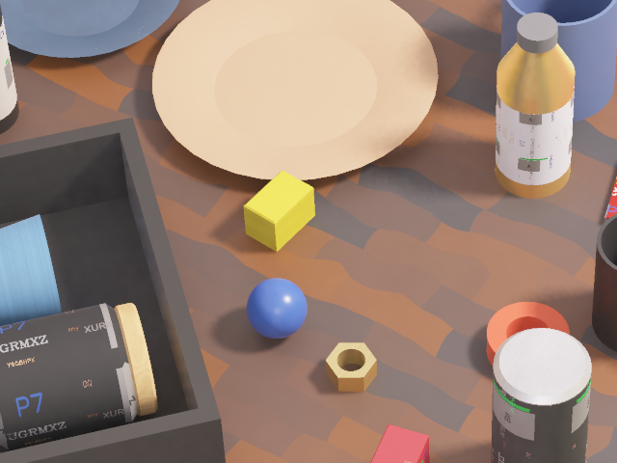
Figure out whether the jar at (73, 374) or the plate at (294, 84) is nearer the camera. Answer in a sentence.
Answer:
The nearer to the camera, of the plate at (294, 84) and the jar at (73, 374), is the jar.
What is the depth value of the ball at (277, 308)? Answer in a sentence.
Answer:
The distance from the camera to the ball at (277, 308) is 6.1 feet.
Depth-wise, which is further back, the spot at pixel (506, 165) or the can at (540, 398)? Answer in a sentence.
Answer:
Seen from the camera, of the spot at pixel (506, 165) and the can at (540, 398) the further one is the spot at pixel (506, 165).
Distance from the plate at (294, 84) to the can at (540, 398)? Answer in a sentence.
Answer:
A straight line from the can at (540, 398) to the plate at (294, 84) would be 1.5 feet long.
